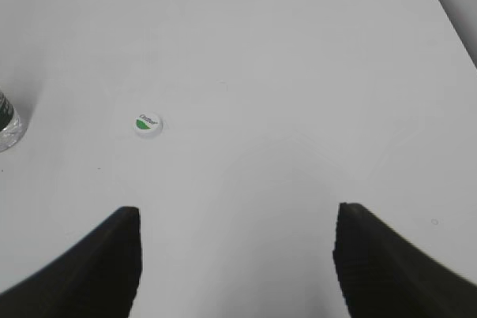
Is the bottle near (7, 128) inside 20cm of the manipulator's finger tips? No.
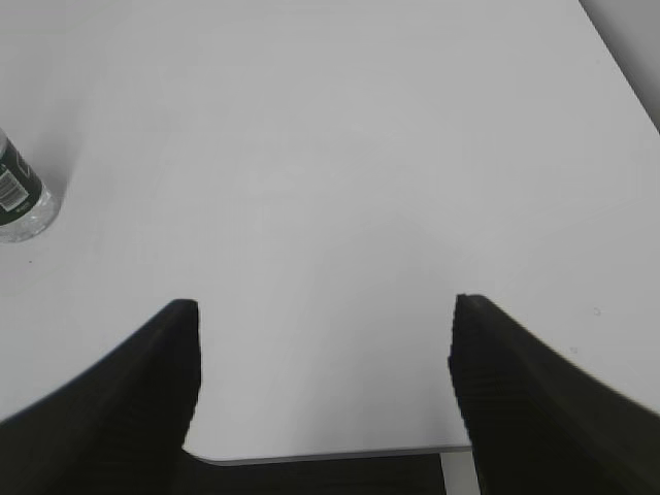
Is the bottle near (28, 206) inside 30cm of the manipulator's finger tips? No.
